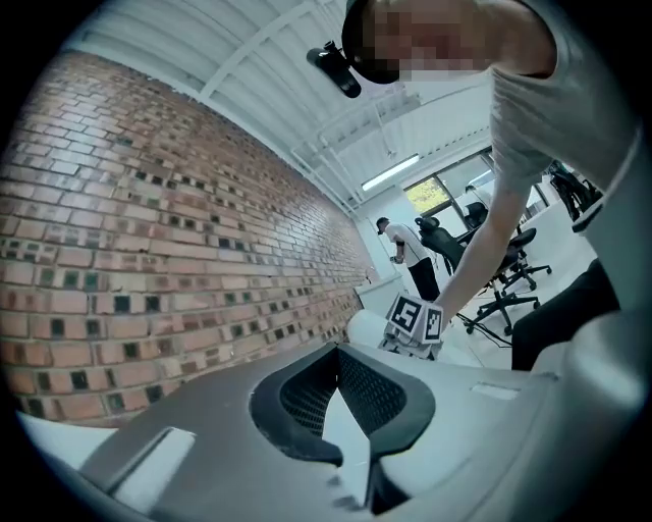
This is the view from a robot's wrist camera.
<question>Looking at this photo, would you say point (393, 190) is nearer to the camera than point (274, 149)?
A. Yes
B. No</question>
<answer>B</answer>
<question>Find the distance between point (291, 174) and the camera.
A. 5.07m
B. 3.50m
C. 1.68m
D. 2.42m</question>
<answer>C</answer>
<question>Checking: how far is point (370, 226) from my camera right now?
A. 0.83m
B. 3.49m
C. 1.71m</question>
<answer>B</answer>
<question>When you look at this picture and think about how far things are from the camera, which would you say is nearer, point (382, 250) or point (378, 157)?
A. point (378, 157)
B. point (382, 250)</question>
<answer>A</answer>
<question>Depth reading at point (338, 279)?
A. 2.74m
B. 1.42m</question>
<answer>B</answer>
